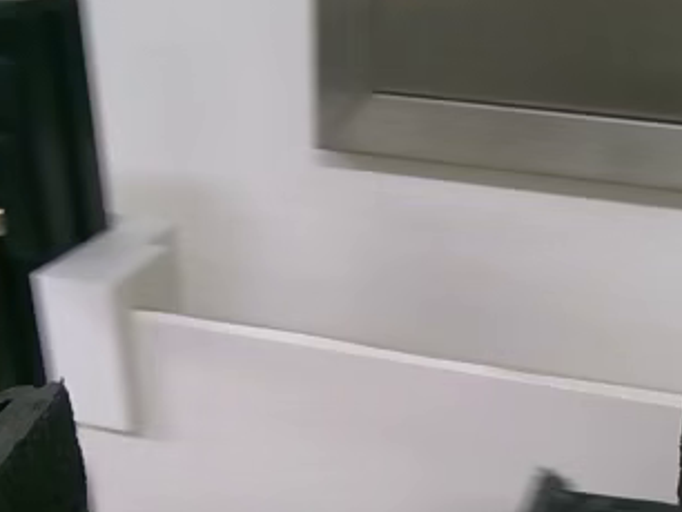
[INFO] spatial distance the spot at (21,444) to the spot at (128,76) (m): 0.40
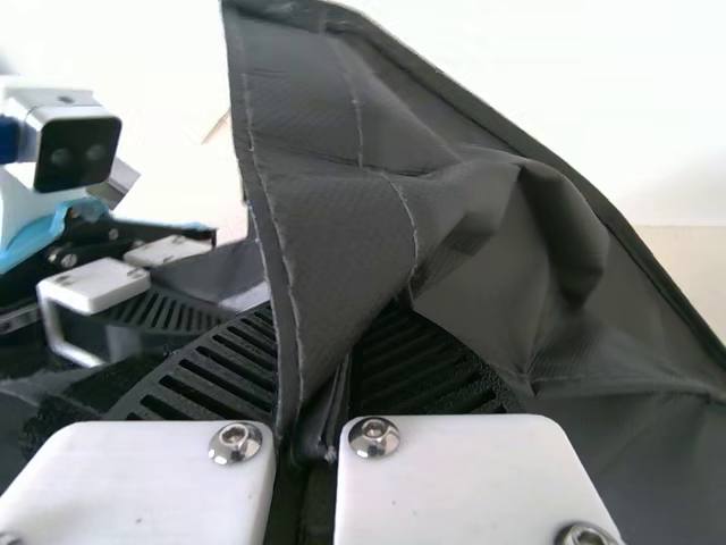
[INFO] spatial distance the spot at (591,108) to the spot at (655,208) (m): 0.13
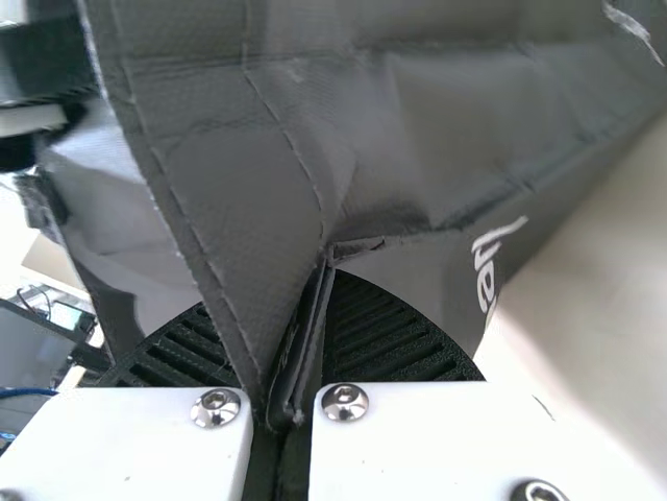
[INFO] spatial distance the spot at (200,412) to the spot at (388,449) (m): 0.03
